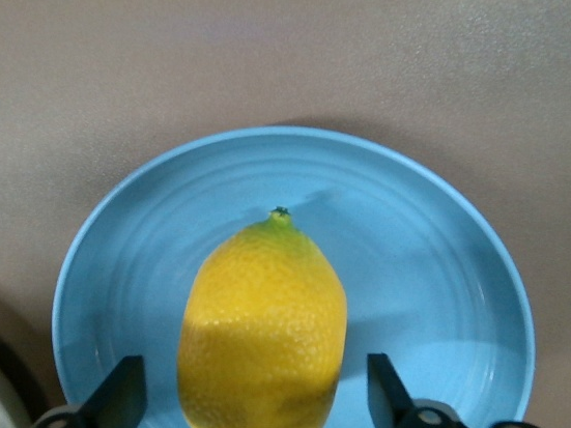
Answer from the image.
What's the distance to point (509, 118) from the camera position? Reply in plain English.
That's 6.3 inches.
Would you say point (541, 263) lies more than 10 inches from where the camera is? (yes/no)
no
Compute the depth of point (447, 166) in camera coordinates. Reply in plain English.
It's 6.5 inches away.
Is distance camera to point (563, 284) smaller than 10 inches? (yes/no)
yes
